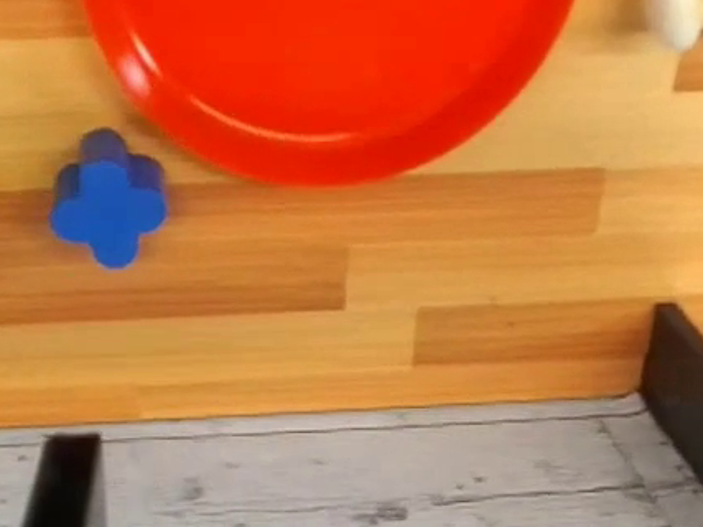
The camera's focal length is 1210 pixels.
Measured point to point, the surface at column 254, row 236 and the blue flower-shaped block near column 109, row 205 are 7.7 cm apart.
Measured point to point, the surface at column 63, row 150 and the surface at column 139, row 196 are 5.0 cm apart.
Measured point to point, the surface at column 163, row 214 and the surface at column 73, row 170 are 4.4 cm apart.
Measured point to point, the surface at column 288, row 514 and the surface at column 539, row 91 are 19.2 cm apart.
The surface at column 254, row 236 has a depth from the camera of 49.3 cm.
The distance between the lens and the surface at column 163, row 214 is 43.8 cm.
Relative to the camera, the blue flower-shaped block near column 109, row 205 sits at a depth of 43.3 cm.
